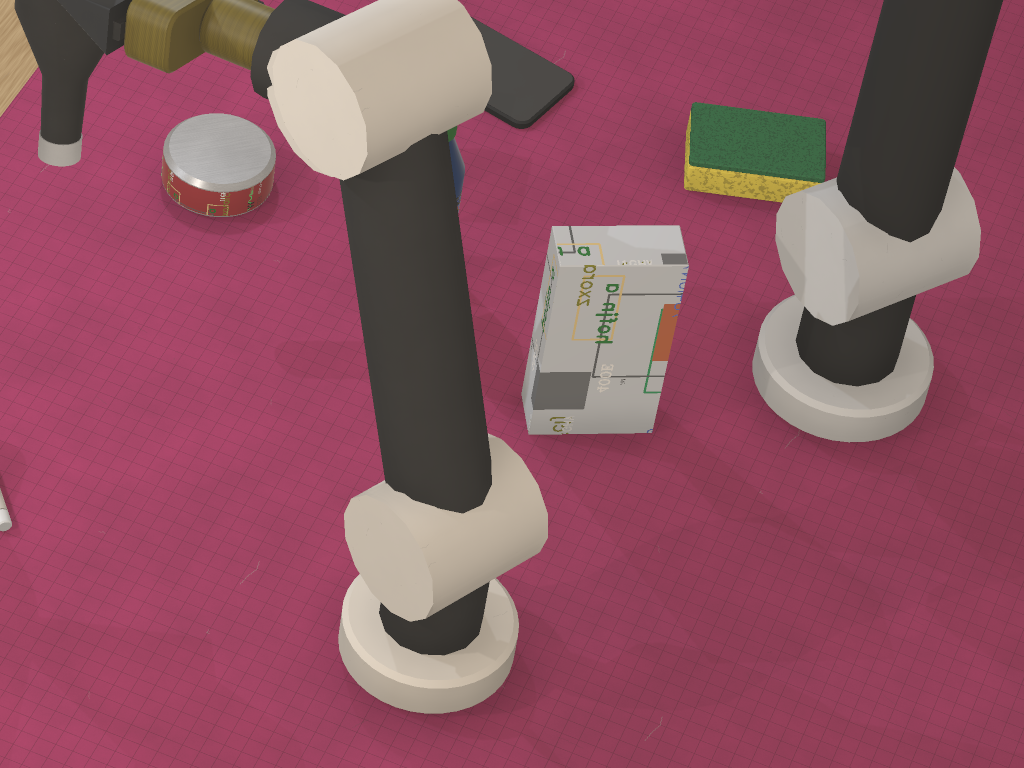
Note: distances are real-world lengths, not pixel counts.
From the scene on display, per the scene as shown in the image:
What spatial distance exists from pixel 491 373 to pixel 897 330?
298mm

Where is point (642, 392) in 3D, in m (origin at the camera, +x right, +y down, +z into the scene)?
(0.094, 0.006, 2.760)

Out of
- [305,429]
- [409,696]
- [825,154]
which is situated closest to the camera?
[409,696]

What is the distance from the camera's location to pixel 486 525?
2.50 metres

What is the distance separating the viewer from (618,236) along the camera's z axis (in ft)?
8.79

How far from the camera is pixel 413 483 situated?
2.48 metres

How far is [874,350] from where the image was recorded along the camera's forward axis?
2.78m

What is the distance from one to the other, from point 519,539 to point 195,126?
1.781 feet

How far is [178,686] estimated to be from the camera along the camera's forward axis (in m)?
2.58

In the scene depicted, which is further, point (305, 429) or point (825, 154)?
point (825, 154)

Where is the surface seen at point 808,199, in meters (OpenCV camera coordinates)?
(0.209, -0.130, 2.704)

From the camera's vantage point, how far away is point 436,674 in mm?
2571

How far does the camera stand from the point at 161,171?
2908 mm

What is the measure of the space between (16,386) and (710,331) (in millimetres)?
521

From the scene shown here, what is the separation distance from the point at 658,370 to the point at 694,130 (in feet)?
0.98

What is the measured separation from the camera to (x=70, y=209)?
287.8cm

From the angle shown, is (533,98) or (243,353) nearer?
(243,353)
